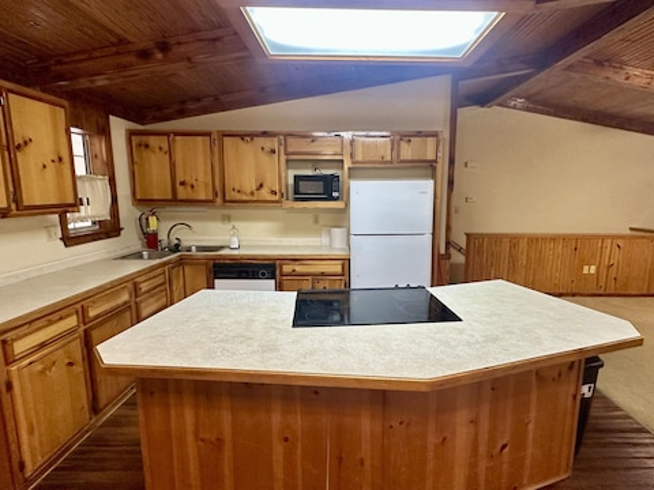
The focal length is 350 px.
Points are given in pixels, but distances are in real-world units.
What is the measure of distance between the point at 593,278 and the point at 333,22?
5520 mm

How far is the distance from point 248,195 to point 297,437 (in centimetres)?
283

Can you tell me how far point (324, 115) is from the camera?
4051 mm

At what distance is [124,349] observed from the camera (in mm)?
1347

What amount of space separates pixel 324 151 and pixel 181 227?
191 centimetres

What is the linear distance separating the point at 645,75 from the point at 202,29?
464 cm

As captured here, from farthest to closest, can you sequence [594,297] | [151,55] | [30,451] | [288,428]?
[594,297] > [151,55] > [30,451] > [288,428]

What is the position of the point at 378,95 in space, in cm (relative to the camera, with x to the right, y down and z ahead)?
(60, -171, 402)

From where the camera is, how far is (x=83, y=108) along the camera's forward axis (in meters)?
3.15

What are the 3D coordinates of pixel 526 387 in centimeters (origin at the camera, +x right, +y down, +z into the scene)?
(87, 62, 149)

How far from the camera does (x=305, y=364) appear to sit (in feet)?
4.02

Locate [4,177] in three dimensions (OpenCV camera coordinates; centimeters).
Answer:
(-171, -36, 200)

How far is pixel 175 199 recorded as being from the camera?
3.82m

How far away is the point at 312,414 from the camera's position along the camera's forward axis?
1377 mm

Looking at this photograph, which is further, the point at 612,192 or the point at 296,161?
the point at 612,192

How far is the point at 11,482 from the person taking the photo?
1.79m

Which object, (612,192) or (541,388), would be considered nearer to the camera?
(541,388)

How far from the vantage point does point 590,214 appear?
6.15m

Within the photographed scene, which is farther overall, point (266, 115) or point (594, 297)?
point (594, 297)

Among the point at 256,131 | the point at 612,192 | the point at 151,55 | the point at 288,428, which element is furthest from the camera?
the point at 612,192

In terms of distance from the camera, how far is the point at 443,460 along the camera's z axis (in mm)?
1415

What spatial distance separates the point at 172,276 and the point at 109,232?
0.72 meters

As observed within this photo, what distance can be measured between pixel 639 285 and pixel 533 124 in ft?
10.0
